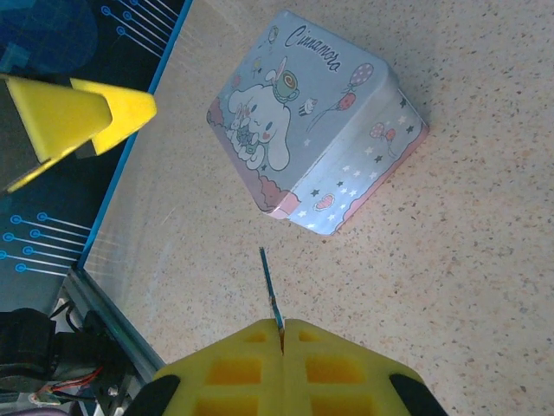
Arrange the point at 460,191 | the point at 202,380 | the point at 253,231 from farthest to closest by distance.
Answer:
the point at 253,231 → the point at 460,191 → the point at 202,380

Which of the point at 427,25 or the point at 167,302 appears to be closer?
the point at 427,25

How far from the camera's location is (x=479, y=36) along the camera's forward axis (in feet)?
0.830

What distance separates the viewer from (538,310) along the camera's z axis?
18.1cm

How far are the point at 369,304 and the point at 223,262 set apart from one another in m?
0.183

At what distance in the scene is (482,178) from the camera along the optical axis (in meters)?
0.221

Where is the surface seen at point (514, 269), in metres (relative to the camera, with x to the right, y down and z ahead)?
(0.137, 0.034, 0.194)

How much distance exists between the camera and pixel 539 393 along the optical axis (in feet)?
0.559

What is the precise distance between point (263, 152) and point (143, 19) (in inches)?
27.32

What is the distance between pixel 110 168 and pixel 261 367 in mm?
800

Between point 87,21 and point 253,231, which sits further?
point 87,21

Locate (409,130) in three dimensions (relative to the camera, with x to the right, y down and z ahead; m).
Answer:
(0.095, -0.059, 0.245)

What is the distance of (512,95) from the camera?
0.734 feet

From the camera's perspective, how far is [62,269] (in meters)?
0.731

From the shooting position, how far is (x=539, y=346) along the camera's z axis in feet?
0.577

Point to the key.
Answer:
[270,289]

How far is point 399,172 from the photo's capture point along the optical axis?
26.5 centimetres

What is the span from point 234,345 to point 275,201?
16.6cm
